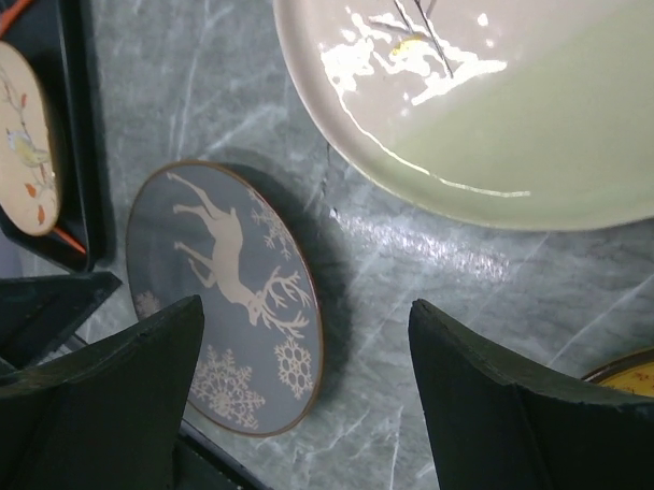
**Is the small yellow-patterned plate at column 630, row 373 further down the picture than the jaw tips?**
yes

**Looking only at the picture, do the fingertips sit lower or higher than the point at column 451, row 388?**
higher

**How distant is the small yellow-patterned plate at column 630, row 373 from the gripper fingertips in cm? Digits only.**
13.9

